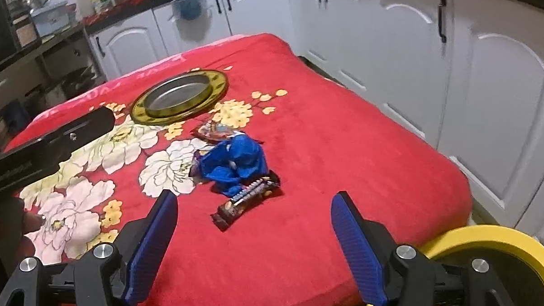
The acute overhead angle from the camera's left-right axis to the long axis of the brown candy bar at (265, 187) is 38 deg.
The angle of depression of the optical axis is 41 deg.
